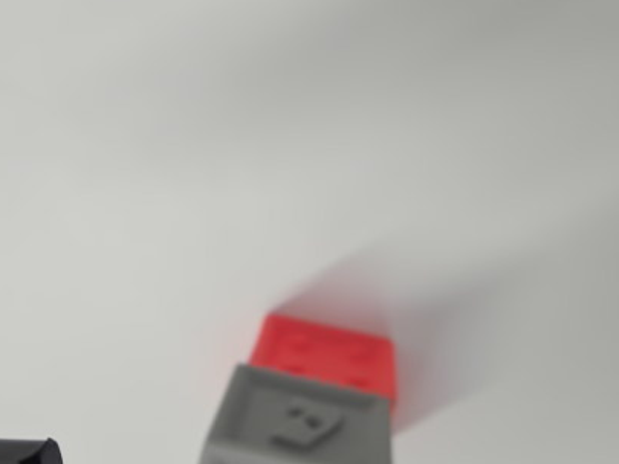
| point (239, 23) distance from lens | 28.7 cm |
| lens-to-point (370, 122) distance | 29.2 cm |
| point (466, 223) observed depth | 29.8 cm |
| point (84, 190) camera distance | 30.8 cm |
